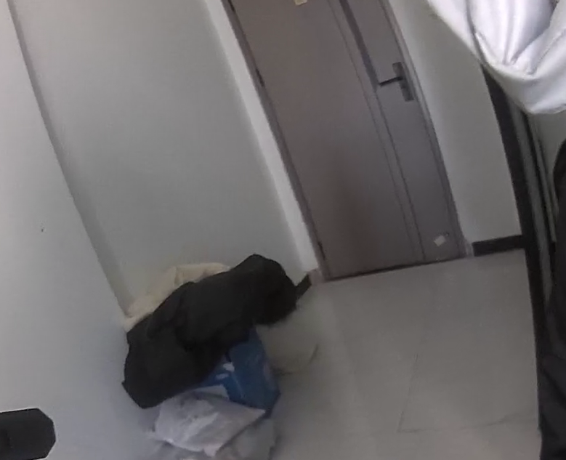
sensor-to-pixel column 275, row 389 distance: 4.8 ft.
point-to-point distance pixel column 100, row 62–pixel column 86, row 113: 0.9 ft.
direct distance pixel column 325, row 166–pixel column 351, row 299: 2.5 ft.
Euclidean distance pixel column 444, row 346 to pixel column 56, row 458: 4.2 ft.
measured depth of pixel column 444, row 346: 4.8 ft.
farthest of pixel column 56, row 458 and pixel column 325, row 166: Pixel column 325, row 166.
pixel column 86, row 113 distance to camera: 4.6 ft.
